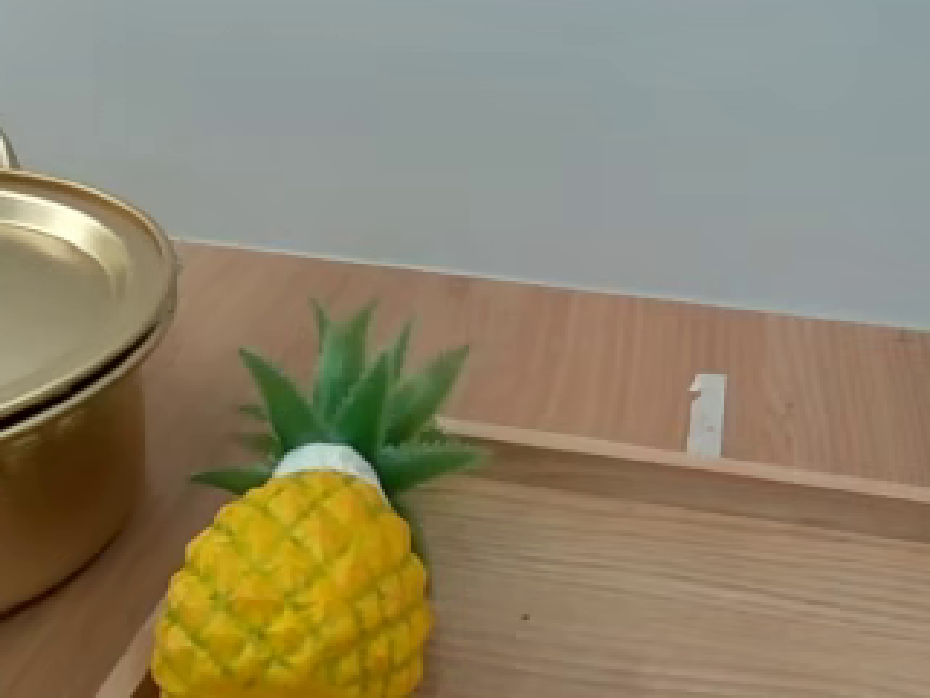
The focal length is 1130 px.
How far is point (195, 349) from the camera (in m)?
0.43
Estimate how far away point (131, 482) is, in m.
0.33
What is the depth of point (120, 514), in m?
0.33
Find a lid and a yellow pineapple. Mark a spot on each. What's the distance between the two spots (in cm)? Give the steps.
Lid: pixel (4, 285), depth ≈ 31.2 cm
Yellow pineapple: pixel (294, 621), depth ≈ 22.5 cm
Gap in the image plane ≈ 13.1 cm
Depth gap = 31.2 − 22.5 = 8.7 cm
Straight-line distance = √(gap in the image plane² + depth gap²) = √(13.1² + 8.7²) = 15.7 cm
